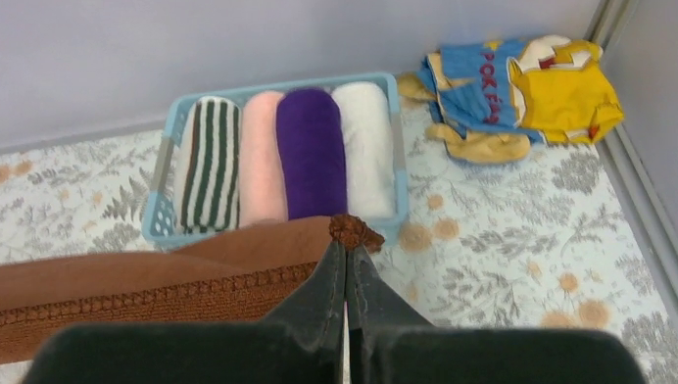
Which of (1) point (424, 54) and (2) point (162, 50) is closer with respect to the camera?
(2) point (162, 50)

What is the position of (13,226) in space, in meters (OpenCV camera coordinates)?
(-0.469, 0.050, 0.618)

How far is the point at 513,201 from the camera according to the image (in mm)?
511

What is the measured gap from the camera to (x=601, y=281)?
17.64 inches

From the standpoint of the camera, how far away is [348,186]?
46.9 centimetres

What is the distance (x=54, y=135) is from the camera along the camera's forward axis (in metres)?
0.683

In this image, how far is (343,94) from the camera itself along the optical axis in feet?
1.687

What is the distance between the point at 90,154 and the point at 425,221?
52.0 cm

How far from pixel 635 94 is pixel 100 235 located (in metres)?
0.728

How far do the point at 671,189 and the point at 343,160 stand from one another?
15.07 inches

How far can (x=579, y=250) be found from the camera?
1.538 feet

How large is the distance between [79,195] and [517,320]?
2.009ft

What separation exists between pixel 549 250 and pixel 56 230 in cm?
65.0

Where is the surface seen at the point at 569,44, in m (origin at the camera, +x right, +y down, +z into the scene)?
(0.305, -0.195, 0.554)

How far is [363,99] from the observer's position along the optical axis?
1.666 ft

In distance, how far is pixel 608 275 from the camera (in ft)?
1.475

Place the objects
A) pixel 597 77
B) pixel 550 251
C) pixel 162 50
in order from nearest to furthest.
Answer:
pixel 550 251, pixel 597 77, pixel 162 50

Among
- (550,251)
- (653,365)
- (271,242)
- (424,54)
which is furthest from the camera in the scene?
(424,54)

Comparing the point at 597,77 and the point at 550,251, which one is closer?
the point at 550,251

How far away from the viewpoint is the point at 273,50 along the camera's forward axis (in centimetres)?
58.0

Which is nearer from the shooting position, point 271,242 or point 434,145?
point 271,242

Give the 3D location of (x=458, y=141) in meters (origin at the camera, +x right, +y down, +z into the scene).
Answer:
(0.152, -0.064, 0.539)

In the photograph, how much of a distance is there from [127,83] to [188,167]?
0.655ft
